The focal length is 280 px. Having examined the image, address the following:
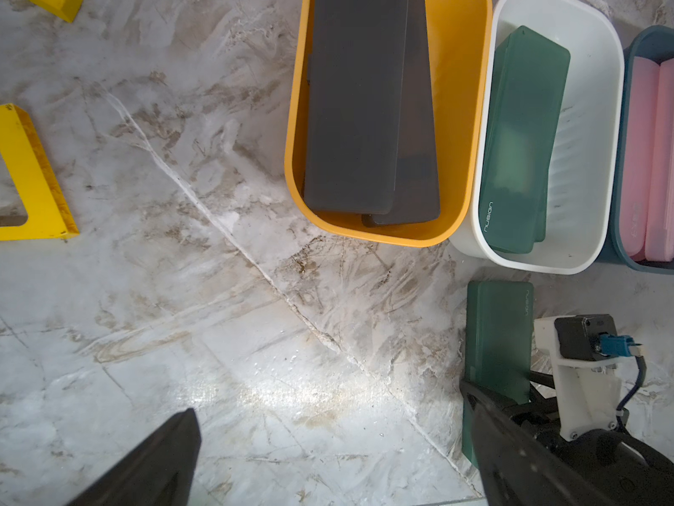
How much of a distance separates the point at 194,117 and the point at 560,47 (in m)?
0.35

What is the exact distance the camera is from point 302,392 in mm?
279

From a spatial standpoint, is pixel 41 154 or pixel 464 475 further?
pixel 464 475

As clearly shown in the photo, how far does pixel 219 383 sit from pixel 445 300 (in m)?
0.25

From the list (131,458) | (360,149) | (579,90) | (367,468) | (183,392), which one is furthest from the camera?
(579,90)

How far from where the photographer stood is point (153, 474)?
0.07m

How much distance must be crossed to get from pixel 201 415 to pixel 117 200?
193 millimetres

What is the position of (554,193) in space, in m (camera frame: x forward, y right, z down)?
(0.337, 0.255, -0.065)

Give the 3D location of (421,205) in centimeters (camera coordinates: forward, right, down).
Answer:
(24.9, 7.4, -3.8)

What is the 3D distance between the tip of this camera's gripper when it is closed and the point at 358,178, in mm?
162

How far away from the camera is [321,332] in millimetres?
283

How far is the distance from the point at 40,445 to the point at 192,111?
0.29 meters

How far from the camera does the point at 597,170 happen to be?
11.80 inches

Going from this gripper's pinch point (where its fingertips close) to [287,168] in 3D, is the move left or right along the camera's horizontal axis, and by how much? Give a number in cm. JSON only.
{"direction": "left", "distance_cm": 3.7}

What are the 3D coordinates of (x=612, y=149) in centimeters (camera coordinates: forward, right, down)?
(28.8, 27.5, -9.6)

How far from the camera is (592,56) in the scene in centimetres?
30.4

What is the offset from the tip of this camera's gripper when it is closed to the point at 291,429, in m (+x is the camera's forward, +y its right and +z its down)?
(0.183, -0.045, 0.110)

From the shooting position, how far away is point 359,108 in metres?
0.21

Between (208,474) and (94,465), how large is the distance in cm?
9.4

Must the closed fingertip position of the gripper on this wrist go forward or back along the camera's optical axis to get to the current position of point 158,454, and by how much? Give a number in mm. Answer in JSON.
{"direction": "back", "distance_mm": 21}

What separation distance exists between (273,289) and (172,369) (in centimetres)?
11.0

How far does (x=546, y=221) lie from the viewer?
1.112 ft

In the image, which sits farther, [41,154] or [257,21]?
[257,21]

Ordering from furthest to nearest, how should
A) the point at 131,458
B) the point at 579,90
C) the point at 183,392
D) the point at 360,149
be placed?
the point at 579,90 > the point at 183,392 > the point at 360,149 > the point at 131,458

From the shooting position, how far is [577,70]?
1.044 feet

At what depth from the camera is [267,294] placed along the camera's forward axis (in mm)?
271

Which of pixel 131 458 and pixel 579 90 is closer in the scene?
pixel 131 458
